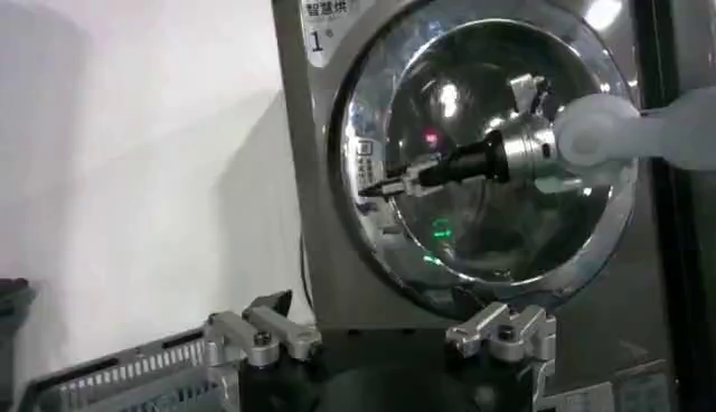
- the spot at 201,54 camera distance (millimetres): 1214
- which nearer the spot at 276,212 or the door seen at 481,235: door seen at 481,235
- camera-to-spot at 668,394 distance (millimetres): 709
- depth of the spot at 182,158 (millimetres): 1189
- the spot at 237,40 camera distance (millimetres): 1240
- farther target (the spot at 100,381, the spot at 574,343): spot at 100,381
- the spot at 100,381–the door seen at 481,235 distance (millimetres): 882
